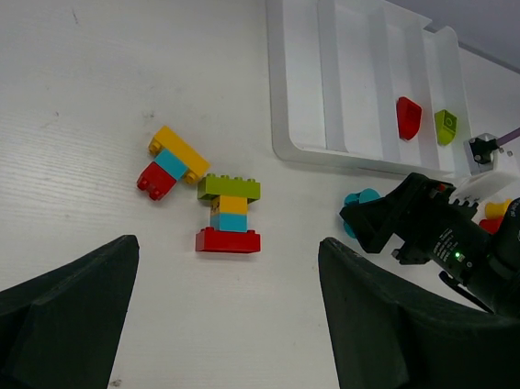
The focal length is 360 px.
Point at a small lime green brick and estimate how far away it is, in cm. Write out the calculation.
Pixel: (446, 121)
Edges: (444, 109), (449, 144)
Apparent size = sqrt((449 - 444)^2 + (144 - 109)^2) = 35 px
True size ≈ 5.6 cm
Distance from the camera = focal length * true size / apparent size = 360 * 5.6 / 35 = 57.6 cm
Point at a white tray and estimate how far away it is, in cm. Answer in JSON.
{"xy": [339, 38], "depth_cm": 53.1}
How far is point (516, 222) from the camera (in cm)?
28.0
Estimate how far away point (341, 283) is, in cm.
11.4
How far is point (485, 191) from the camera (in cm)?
36.1
